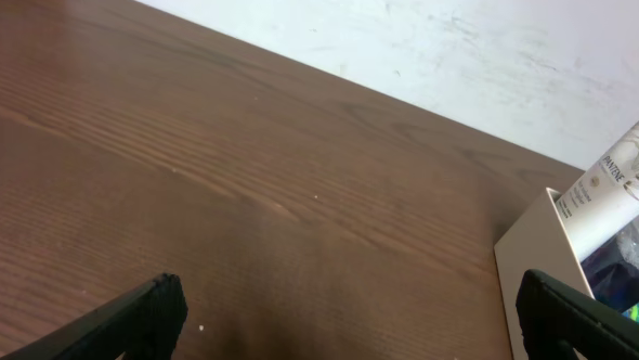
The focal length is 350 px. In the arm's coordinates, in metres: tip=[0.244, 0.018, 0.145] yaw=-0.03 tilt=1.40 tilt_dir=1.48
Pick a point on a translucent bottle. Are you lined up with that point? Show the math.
Translucent bottle: at (637, 262)
Going straight down, the gripper lands: below the image
Offset right in the image ≈ 0.264 m
Offset up in the image ≈ 0.117 m
Image right, in the arm's axes = (cos(yaw), sin(yaw)) = (cos(-0.03), sin(-0.03)) = (1.000, -0.030)
Image up, in the arm's axes = (-sin(yaw), cos(yaw)) = (0.030, 1.000)
Move = offset right * image right + offset up * image up = 0.264 * (1.000, -0.030) + 0.117 * (0.030, 1.000) = (0.268, 0.109) m
Goal = tip + move = (0.244, 0.018) + (0.268, 0.109) = (0.512, 0.127) m
Length of the move = sqrt(0.268^2 + 0.109^2) = 0.289 m
Lined up (within 0.02 m)? 0.289 >= 0.02, so no
